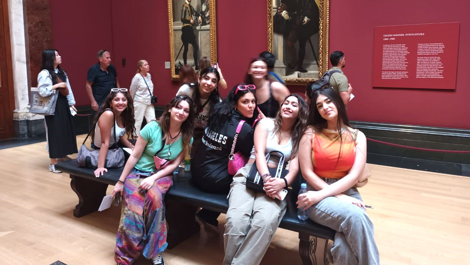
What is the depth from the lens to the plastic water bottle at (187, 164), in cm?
424.2
